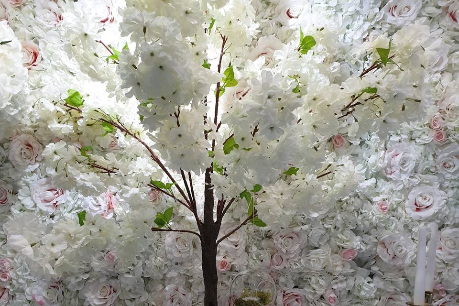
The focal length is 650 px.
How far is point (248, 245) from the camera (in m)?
1.652
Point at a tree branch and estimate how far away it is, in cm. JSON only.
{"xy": [176, 231], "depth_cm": 144.9}
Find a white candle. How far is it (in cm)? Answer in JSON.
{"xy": [431, 257], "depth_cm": 144.5}
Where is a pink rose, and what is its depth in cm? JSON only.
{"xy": [47, 195], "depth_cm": 163.4}
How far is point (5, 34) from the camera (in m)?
1.512
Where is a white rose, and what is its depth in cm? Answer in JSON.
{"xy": [396, 250], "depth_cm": 158.0}
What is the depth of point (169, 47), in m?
1.145
